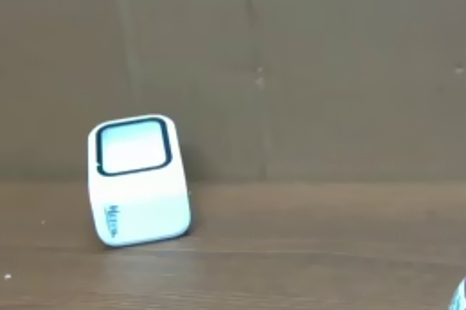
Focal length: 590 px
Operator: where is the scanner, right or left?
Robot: left
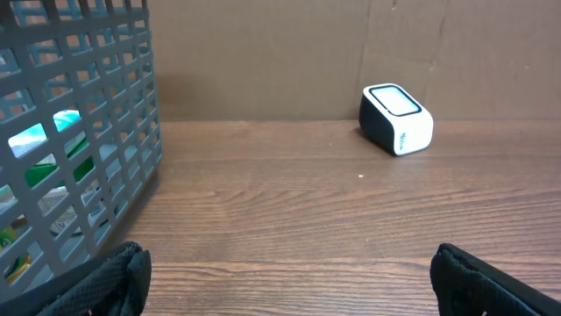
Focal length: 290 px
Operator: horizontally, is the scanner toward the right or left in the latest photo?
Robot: right
